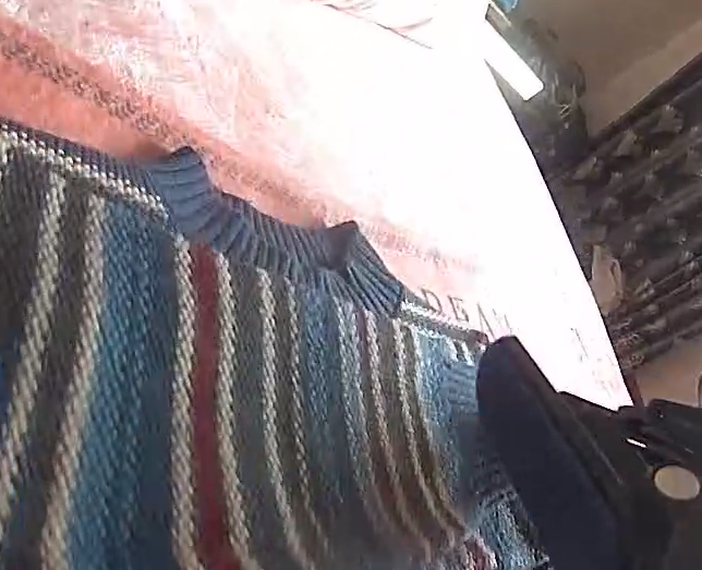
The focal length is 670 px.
From where the picture was taken, the point at (633, 237) is about 2635 mm away.
The point at (45, 41) lies at roughly 281 mm from the camera.
Of the point at (596, 14) and the point at (197, 178), the lower depth value goes to the point at (197, 178).
